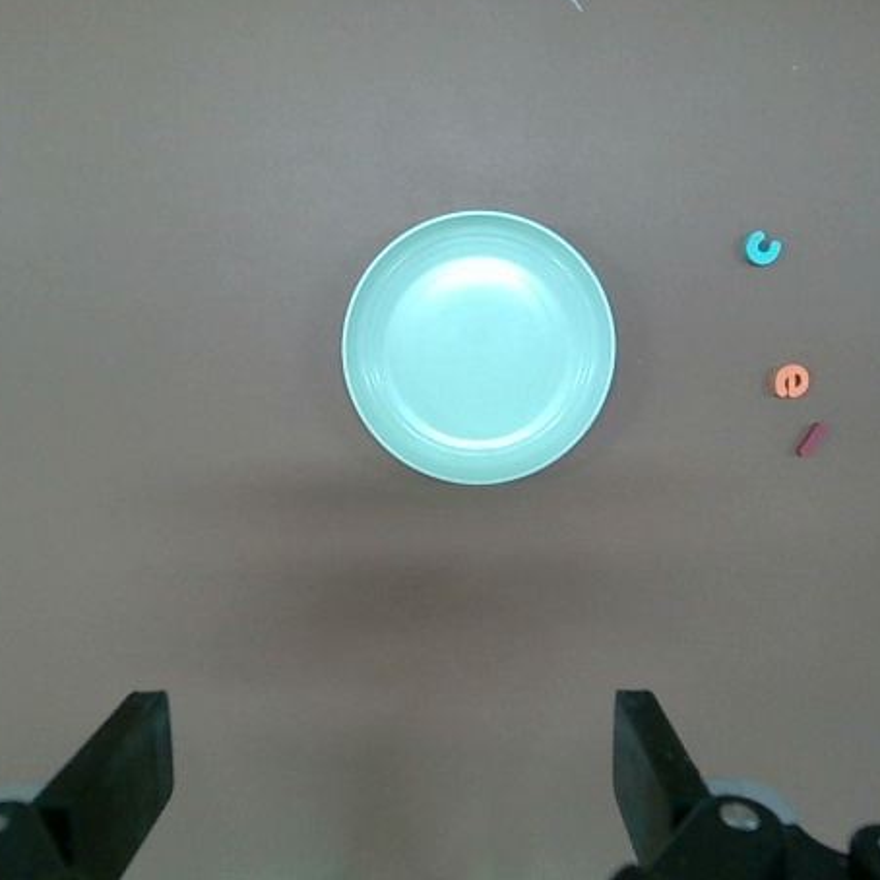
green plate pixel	[477, 345]
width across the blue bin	no blue bin in this image
